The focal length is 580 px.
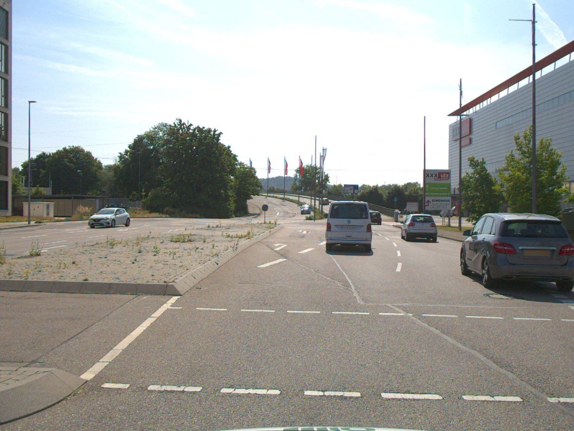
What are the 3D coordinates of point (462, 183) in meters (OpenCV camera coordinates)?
(16.51, -2.87, 54.03)

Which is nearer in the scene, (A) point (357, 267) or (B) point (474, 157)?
(A) point (357, 267)

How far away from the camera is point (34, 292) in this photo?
10.1 m

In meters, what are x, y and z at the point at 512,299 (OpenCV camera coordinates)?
(4.15, 1.46, 10.59)

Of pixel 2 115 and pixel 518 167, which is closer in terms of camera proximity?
pixel 518 167

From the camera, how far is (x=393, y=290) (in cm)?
1156

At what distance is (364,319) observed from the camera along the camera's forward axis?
8.37 meters

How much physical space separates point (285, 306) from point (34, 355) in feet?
13.4

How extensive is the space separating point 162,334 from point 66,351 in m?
1.19

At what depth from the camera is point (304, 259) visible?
18.5 metres

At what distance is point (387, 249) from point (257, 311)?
16549 mm

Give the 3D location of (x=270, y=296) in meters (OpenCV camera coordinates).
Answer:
(-0.30, 1.39, 10.44)

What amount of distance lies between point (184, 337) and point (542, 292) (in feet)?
26.1

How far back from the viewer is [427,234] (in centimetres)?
3137

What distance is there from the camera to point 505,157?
4396 centimetres

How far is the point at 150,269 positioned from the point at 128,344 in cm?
642

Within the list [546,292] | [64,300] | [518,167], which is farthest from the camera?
[518,167]

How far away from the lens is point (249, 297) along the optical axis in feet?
33.1

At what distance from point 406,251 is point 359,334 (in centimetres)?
1673

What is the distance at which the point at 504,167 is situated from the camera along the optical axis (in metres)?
43.6

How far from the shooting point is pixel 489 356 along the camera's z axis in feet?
20.8

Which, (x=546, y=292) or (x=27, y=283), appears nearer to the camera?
(x=27, y=283)

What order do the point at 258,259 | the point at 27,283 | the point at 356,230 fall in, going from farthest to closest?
the point at 356,230, the point at 258,259, the point at 27,283
